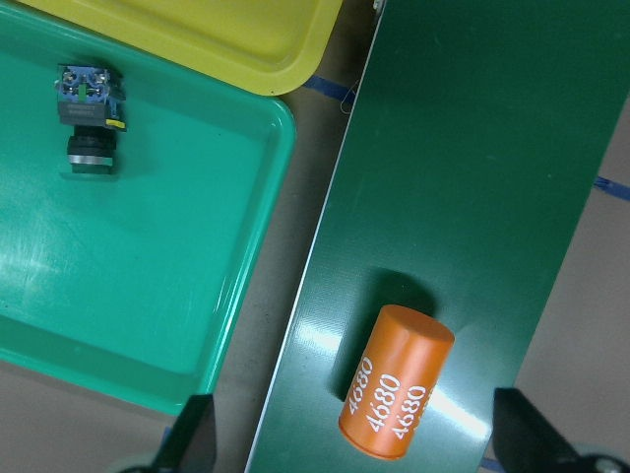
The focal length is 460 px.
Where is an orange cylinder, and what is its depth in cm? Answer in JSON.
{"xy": [408, 349], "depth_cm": 25.0}
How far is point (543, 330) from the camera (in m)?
0.357
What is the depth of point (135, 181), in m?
0.341
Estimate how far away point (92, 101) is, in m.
0.304
